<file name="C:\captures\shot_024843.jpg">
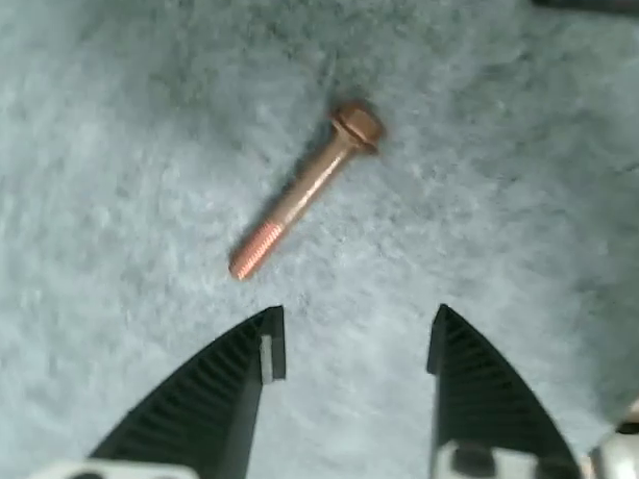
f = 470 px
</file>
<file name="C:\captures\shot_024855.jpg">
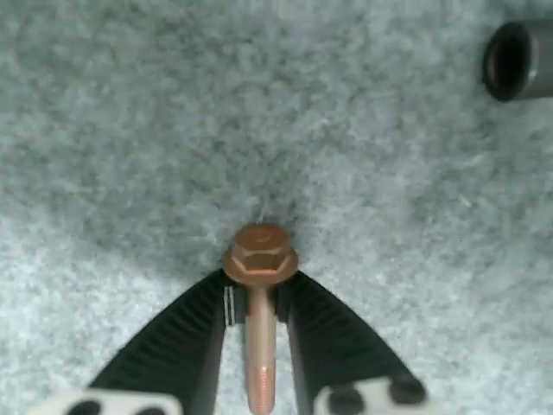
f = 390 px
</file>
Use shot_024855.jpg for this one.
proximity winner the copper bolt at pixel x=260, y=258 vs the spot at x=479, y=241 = The copper bolt at pixel x=260, y=258.
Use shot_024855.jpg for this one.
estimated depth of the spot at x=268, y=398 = 13.7 cm.
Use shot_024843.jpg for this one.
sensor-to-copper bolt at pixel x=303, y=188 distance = 16.4 cm.
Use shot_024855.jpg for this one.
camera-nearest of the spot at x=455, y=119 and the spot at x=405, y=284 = The spot at x=455, y=119.
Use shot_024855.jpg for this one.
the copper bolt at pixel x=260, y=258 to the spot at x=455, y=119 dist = 6.4 cm.
